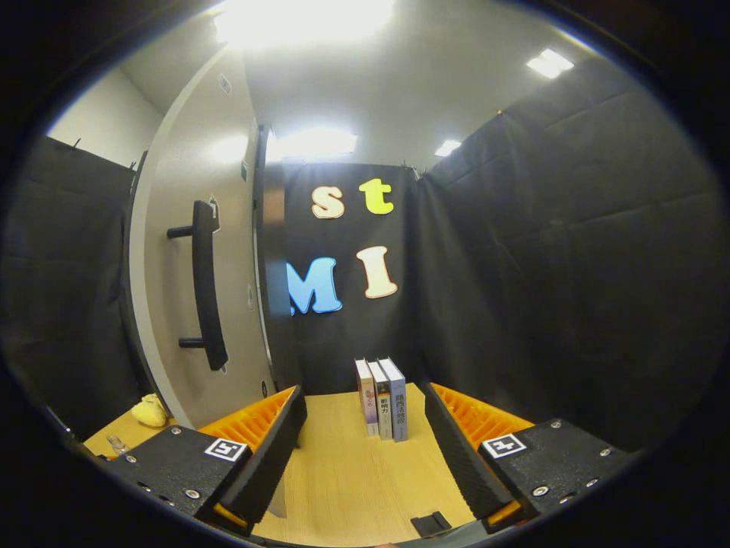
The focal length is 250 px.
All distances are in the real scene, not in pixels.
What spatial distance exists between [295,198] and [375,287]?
2.332ft

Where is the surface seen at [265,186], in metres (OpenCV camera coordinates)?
(-0.216, -0.219, 0.473)

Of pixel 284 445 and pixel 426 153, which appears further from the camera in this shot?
pixel 426 153

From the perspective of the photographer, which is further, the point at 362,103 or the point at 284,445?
the point at 362,103

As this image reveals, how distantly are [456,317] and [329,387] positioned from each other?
0.712m

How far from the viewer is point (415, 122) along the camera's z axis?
218.3cm

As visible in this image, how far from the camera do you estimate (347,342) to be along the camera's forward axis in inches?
44.55

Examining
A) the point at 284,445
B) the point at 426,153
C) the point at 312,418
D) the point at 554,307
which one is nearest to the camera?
the point at 284,445

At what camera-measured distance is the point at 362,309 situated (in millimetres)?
1183

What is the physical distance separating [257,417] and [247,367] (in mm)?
259

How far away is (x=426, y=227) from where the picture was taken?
4.178ft

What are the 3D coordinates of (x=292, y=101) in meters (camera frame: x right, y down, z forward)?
(-0.710, -1.940, 1.768)

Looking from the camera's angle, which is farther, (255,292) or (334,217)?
(334,217)

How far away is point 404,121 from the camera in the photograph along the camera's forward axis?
2.180 m

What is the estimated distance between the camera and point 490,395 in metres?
0.766

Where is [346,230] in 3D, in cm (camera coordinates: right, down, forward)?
(-9.8, -25.9, 128.2)

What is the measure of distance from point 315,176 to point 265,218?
1.006 metres

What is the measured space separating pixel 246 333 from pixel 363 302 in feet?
2.840

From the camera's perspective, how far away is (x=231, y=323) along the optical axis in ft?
0.934

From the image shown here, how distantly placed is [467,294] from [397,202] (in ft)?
2.446

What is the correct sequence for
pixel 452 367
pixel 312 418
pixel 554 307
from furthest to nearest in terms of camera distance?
pixel 452 367
pixel 312 418
pixel 554 307

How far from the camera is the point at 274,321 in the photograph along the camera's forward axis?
19.48 inches

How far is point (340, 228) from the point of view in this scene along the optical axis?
1280 mm
